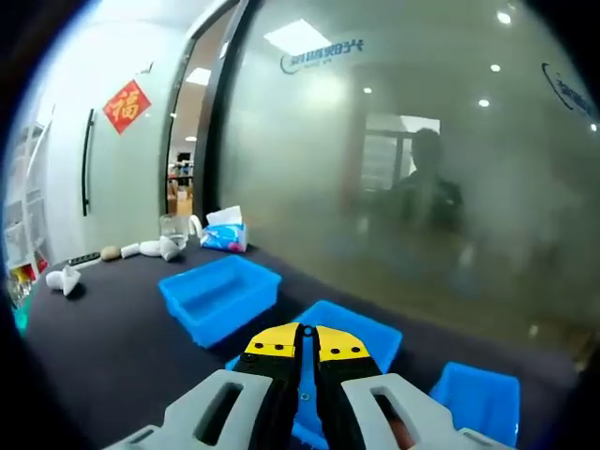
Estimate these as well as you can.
The real-world distance between point [162, 194] and point [417, 110] is approximately 166 cm.
In this image, the depth of point [293, 301] is roughly 33 cm.
The estimated depth of point [355, 133] from the camera is 33 cm.
The estimated distance from point [293, 301] to point [355, 133] is 32 cm.
The distance from the camera to point [417, 110] is 25 cm.
The distance between the lens and point [220, 192] is 65 cm.
